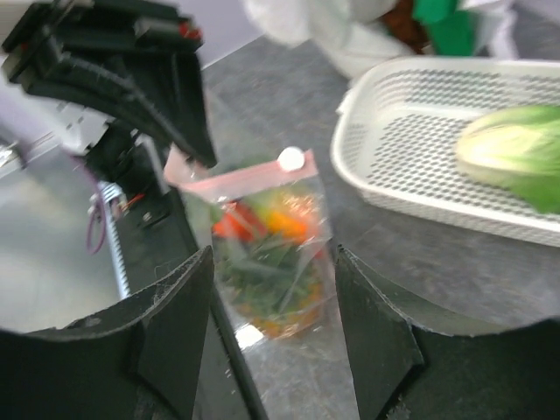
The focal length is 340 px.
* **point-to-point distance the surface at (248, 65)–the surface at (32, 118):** 50.2 cm
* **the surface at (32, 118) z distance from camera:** 76.3 cm
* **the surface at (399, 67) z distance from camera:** 51.2 cm
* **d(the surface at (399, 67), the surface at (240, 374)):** 49.0 cm
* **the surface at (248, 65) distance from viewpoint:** 73.7 cm
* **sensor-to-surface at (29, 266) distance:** 62.7 cm
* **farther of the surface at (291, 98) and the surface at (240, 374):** The surface at (291, 98)
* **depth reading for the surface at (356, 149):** 52.0 cm
